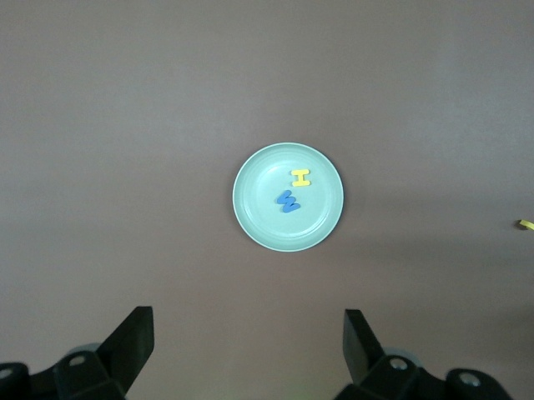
Prompt: Is the fingertip distance to the mint green plate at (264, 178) shorter than 100cm? Answer yes or no.
Response: yes

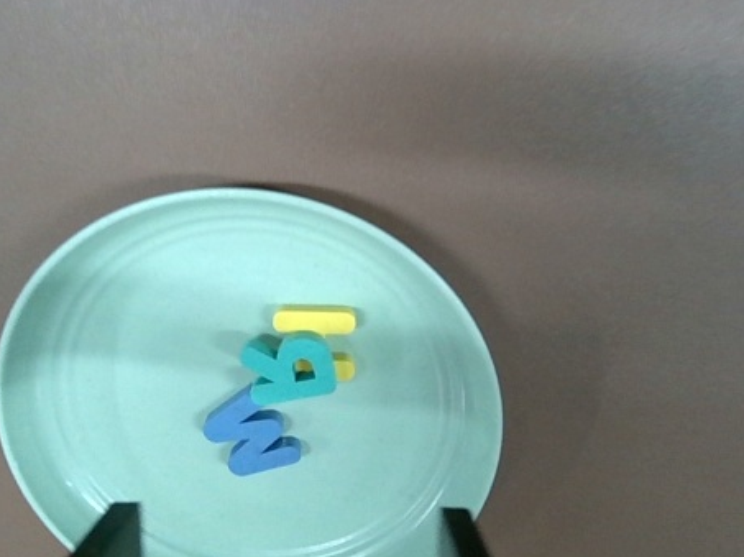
Prompt: Is the fingertip distance to the mint green plate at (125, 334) shorter than 26cm? Answer yes or no.
Response: yes

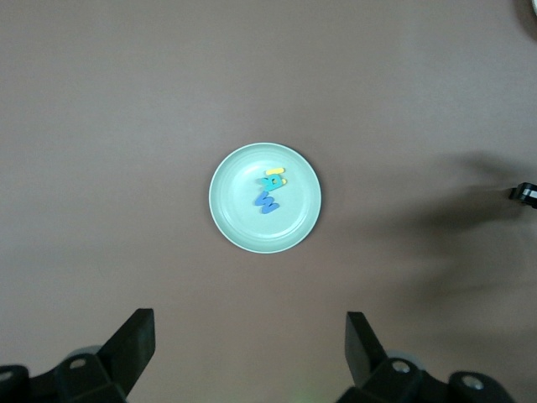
Prompt: Is the fingertip distance to the mint green plate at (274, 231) shorter than 87cm? Answer yes or no.
Response: yes

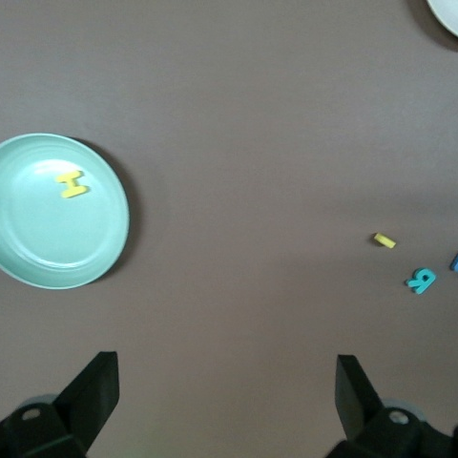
Prompt: Is the fingertip distance to the mint green plate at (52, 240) shorter than 80cm? Answer yes or no.
Response: yes

